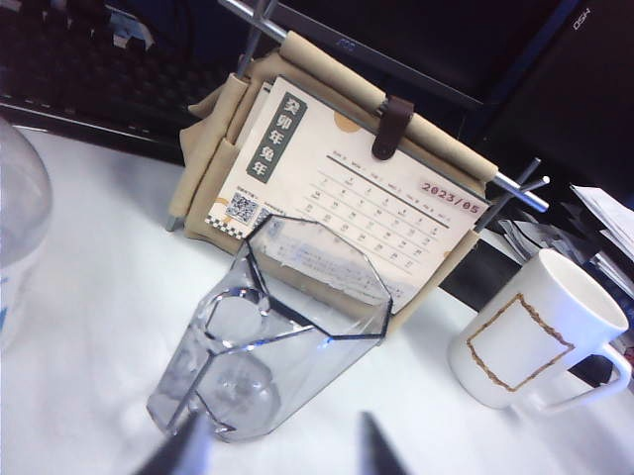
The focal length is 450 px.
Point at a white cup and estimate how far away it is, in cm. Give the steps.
Position in the image: (526, 337)
Opposite edges: (494, 407), (607, 294)
Apparent span = √((607 − 494)² + (407 − 294)²) = 160 px
Physical span ≈ 13.2 cm
Depth = focal length × physical span ÷ apparent span = 450 × 13.2 ÷ 160 = 37.1 cm
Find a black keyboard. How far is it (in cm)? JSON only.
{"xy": [88, 88], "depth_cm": 36.2}
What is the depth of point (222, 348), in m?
0.173
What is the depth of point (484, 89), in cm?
68.7
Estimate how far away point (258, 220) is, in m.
0.323
